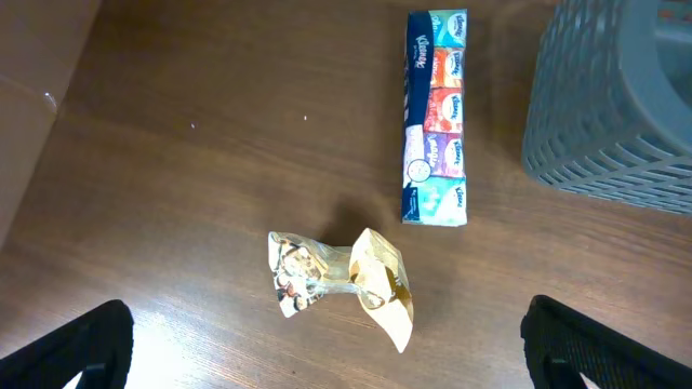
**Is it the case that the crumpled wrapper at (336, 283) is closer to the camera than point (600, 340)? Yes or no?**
No

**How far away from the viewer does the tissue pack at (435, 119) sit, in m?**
0.414 meters

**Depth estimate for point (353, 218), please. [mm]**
463 millimeters

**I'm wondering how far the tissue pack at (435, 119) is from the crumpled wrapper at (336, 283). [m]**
0.222 meters

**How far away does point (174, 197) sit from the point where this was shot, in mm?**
492 millimeters

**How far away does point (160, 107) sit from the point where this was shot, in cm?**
51.8 centimeters

